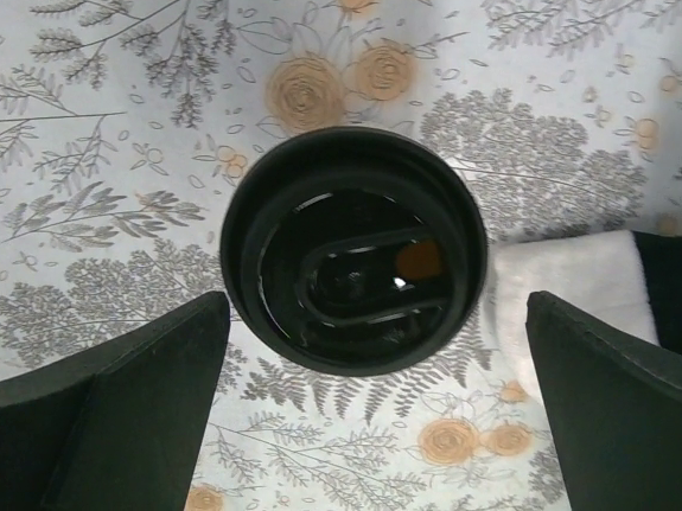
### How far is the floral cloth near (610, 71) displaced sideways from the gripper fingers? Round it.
right: 12 cm

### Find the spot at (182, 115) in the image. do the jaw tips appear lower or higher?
lower

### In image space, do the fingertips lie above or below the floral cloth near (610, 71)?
below

